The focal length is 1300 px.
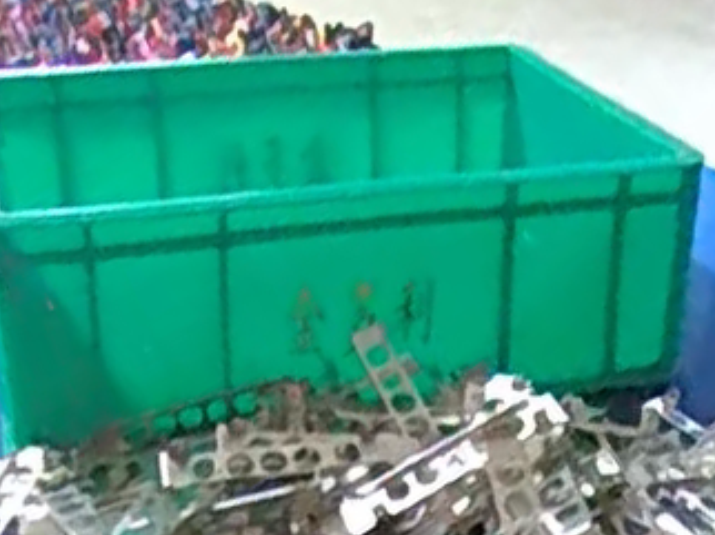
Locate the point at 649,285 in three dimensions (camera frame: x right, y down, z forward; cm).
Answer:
(17.4, 1.1, 77.0)

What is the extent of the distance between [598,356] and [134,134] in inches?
15.30

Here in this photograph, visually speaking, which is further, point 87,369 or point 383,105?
point 383,105

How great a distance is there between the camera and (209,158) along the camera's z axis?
0.997m

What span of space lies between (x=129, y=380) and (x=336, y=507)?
0.557 feet

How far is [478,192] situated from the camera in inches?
28.13

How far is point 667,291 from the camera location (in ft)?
2.559

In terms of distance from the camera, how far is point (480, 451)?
0.608 metres

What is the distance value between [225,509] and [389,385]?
0.121m

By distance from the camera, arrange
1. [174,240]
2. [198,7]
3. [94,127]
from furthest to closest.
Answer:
[198,7], [94,127], [174,240]

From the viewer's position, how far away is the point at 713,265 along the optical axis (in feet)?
3.125

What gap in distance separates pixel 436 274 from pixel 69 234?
20.1 cm

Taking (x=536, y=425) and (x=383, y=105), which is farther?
(x=383, y=105)

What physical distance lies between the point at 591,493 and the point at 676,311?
0.667ft

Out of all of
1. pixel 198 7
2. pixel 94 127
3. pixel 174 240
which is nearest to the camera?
pixel 174 240

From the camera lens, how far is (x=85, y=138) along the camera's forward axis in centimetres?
95.1

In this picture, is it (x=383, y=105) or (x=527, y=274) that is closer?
(x=527, y=274)

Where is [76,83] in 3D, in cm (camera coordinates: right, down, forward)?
(-20.4, -13.4, 94.7)

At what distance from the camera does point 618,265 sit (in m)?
0.755

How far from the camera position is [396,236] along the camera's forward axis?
713 millimetres

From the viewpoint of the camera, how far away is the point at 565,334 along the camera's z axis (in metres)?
0.761

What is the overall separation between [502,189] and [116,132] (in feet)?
1.163

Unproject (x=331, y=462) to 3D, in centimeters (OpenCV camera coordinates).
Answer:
(-1.2, 9.3, 62.7)
